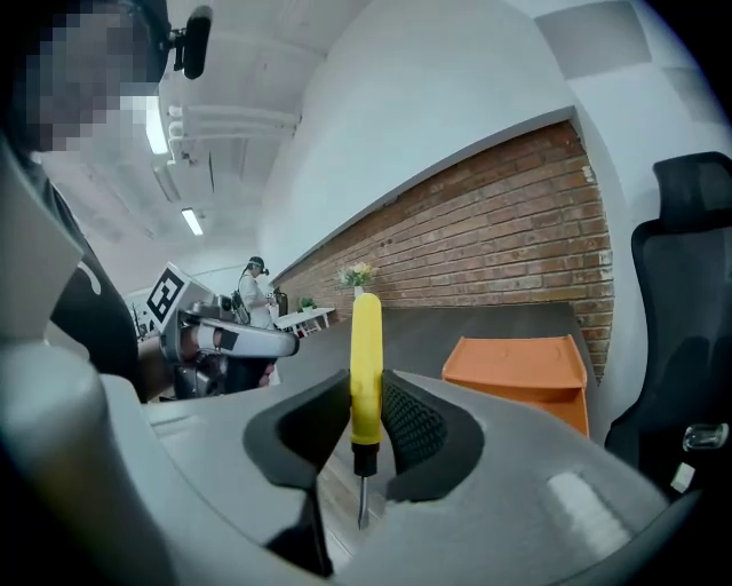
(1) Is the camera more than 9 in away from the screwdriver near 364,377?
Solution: No
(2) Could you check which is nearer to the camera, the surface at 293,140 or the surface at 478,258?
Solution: The surface at 478,258 is the nearer one.
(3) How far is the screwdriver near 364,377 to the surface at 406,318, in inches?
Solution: Roughly 31.5 in in a straight line.
